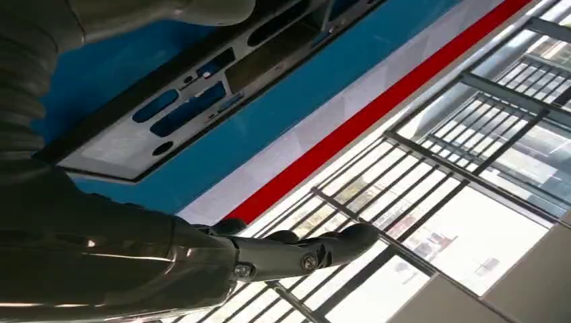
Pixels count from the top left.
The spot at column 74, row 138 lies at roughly 15 cm from the camera.
